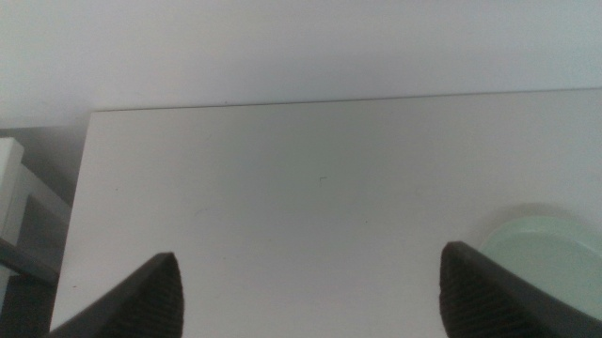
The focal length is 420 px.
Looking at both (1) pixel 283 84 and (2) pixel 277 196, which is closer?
(2) pixel 277 196

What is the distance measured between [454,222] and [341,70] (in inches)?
8.76

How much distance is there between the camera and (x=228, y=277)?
44.8 cm

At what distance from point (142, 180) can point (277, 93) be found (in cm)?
19.7

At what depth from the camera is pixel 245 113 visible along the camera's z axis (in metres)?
0.563

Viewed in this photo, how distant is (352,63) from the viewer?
1.667ft

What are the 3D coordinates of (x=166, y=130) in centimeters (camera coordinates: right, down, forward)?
(-17.9, -5.3, 54.8)

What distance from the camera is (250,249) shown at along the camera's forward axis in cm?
46.4

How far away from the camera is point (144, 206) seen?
493 millimetres

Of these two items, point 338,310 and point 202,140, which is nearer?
point 338,310

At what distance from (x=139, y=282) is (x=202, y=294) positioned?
364mm

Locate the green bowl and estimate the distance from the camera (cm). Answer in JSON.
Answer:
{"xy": [550, 263], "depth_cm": 46.0}

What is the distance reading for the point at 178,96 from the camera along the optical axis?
0.541m

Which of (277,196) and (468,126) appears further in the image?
(468,126)

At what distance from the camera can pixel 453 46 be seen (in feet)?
1.623

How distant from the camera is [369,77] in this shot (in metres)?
0.532

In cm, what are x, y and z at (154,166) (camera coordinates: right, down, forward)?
(-18.4, -0.5, 52.1)

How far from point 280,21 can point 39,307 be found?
39.4 centimetres
